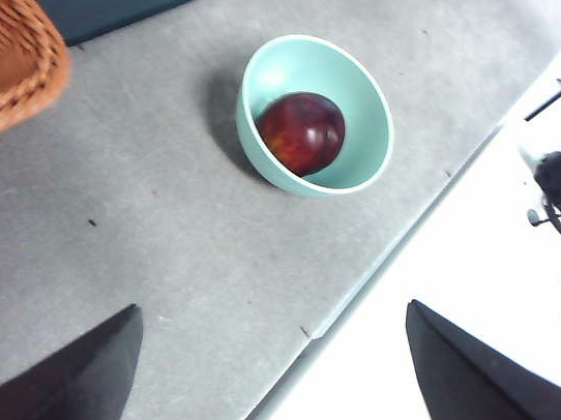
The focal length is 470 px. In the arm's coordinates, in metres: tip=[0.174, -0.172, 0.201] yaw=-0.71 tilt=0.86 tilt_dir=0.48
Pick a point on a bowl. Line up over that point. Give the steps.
Bowl: pixel (372, 109)
Spot straight below the gripper: (154, 370)
Error right in the image ≈ 0.138 m
Error up in the image ≈ 0.190 m
Image right, in the arm's axes = (cos(yaw), sin(yaw)) = (cos(-0.71), sin(-0.71)) = (0.758, -0.652)
Image up, in the arm's axes = (-sin(yaw), cos(yaw)) = (0.652, 0.758)
Move = error right * image right + error up * image up = 0.138 * (0.758, -0.652) + 0.190 * (0.652, 0.758) = (0.228, 0.054) m
New position = tip + move = (0.174, -0.172) + (0.228, 0.054) = (0.402, -0.118) m
Length of the move = sqrt(0.228^2 + 0.054^2) = 0.234 m
Lined up before moving (within 0.02 m)? 0.234 >= 0.02, so no
